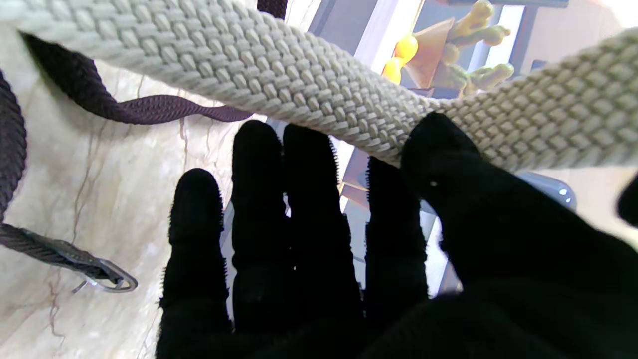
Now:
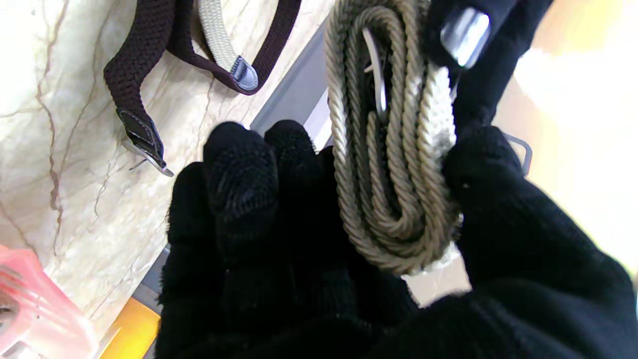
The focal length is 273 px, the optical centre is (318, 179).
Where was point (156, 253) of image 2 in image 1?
hidden
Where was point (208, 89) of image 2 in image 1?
[179, 127]
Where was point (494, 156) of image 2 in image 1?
on the gripper
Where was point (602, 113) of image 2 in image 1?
out of view
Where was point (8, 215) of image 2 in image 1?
out of view
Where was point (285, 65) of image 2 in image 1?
hidden
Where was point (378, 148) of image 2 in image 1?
moved
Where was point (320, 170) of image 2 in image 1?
moved
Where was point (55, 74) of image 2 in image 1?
out of view
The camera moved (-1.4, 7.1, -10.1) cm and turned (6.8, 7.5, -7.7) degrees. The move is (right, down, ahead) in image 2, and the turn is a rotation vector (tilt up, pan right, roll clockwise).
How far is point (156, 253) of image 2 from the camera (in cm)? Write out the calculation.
In image 1: hidden, so can't triangulate
Depth: about 39.4 cm
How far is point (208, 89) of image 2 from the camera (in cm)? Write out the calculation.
In image 1: (179, 127)
Lens distortion: small
With the camera's turn undone = (179, 127) rotated by (-6.8, -7.5, 7.7) degrees = (141, 136)
Parallax in x = 141 - 208 = -67 px
Pixels from centre = 141 - 318 = -177 px
Depth = (focal length * move right - pixels from centre * move ahead) / parallax = (273 * (-1.4) - (-177) * (-10.1)) / (-67) = (-382.2 - 1787.7) / (-67) = -2169.9 / (-67) = 32.4 cm
